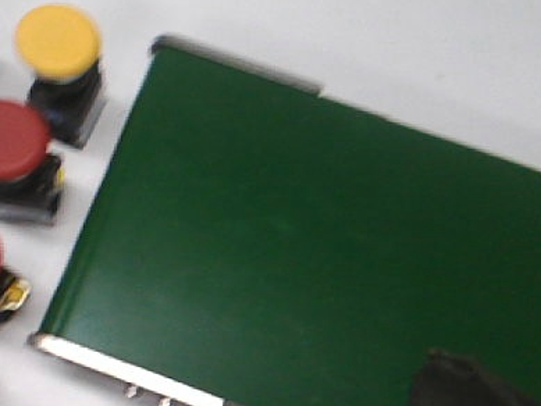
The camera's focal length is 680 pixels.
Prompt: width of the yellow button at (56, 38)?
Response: Looks like 3.5cm.

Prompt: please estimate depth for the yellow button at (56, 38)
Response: It's roughly 30.3cm from the lens.

